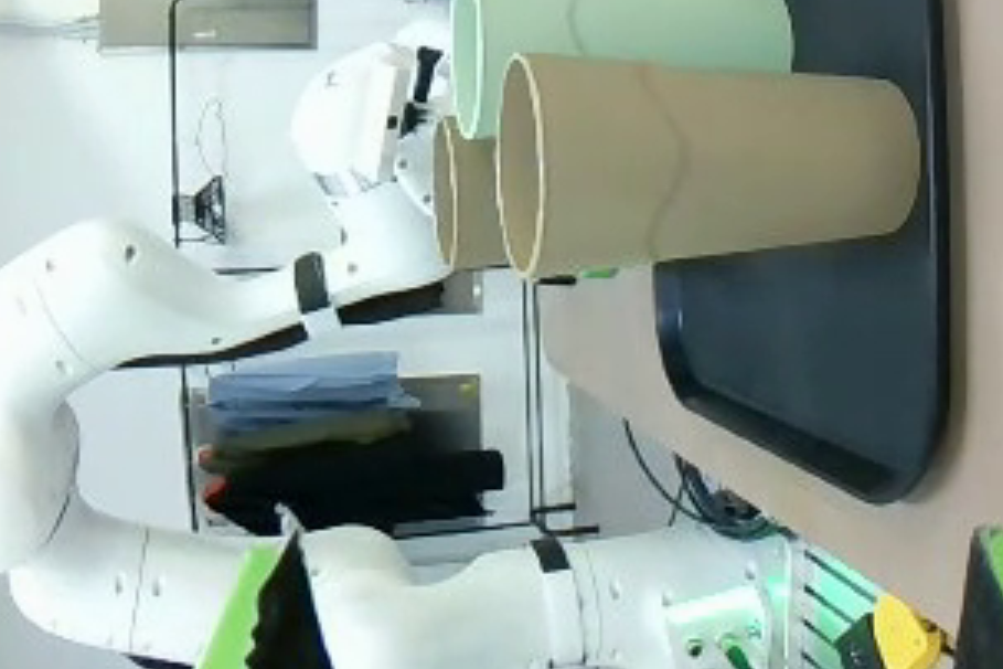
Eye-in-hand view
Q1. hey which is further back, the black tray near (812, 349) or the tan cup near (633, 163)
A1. the black tray

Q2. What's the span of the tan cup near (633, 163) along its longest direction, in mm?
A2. 171 millimeters

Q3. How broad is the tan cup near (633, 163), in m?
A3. 0.067 meters

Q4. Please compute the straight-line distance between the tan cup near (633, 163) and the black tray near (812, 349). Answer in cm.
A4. 18.2 centimeters

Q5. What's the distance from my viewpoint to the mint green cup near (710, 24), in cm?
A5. 56.3 centimeters

